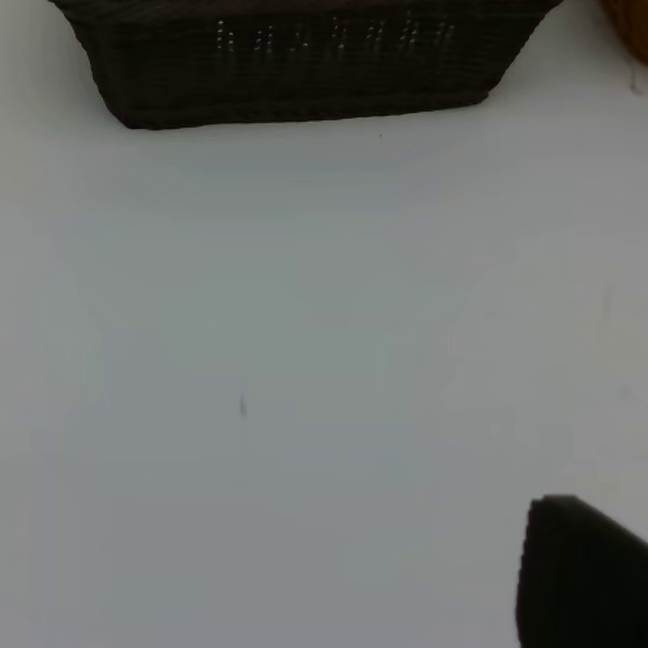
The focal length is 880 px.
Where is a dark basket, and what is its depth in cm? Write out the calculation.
Location: (319, 60)
Opposite edges: (80, 44), (524, 44)
Size in pixels = 524 - 80 = 444 px
True size ≈ 24.3 cm
Distance from the camera = focal length × true size / size in pixels = 880 × 24.3 / 444 = 48.2 cm
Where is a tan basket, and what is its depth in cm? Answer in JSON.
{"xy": [641, 19], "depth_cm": 54.1}
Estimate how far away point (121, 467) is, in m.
0.398
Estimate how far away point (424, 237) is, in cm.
47.3
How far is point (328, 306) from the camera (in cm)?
44.7
